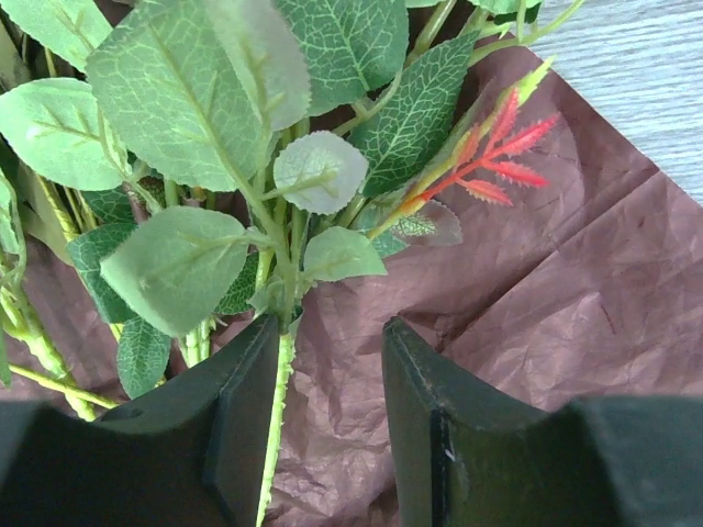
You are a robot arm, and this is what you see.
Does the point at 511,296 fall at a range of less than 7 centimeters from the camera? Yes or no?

No.

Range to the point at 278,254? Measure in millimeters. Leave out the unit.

130

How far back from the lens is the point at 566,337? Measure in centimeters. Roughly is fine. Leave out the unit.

17

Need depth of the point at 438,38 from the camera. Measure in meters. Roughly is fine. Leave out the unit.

0.14

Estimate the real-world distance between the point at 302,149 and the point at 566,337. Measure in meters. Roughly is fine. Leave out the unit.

0.12

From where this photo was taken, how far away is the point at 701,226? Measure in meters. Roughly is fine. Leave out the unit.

0.16

